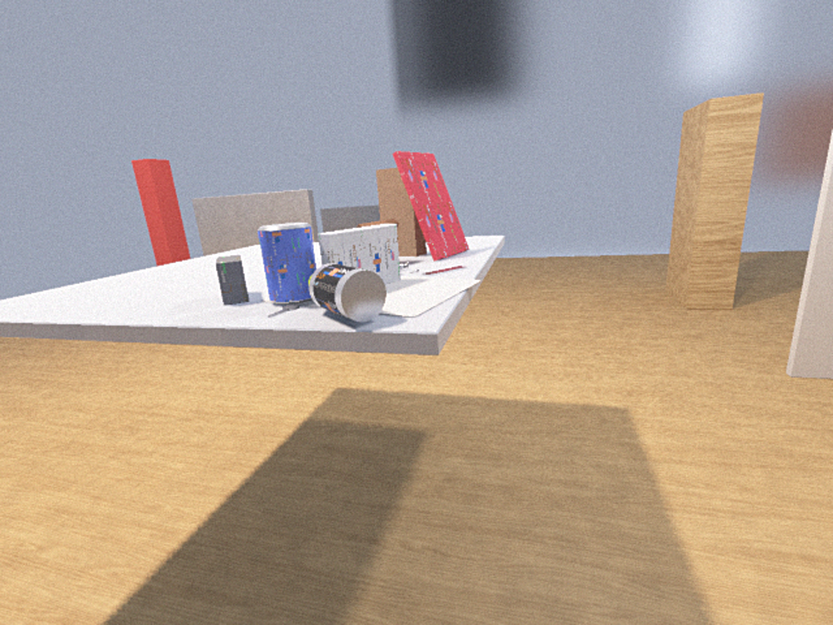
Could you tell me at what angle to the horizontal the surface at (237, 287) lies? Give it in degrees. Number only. 90
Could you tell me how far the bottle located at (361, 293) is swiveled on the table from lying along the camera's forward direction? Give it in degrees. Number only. 36
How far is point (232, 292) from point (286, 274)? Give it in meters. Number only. 0.11
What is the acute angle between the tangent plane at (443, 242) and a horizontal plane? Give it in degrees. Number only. 69
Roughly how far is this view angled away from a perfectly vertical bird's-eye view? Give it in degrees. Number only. 74
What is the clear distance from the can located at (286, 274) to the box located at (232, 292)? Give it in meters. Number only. 0.04
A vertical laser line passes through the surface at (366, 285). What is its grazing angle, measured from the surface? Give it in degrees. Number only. 0
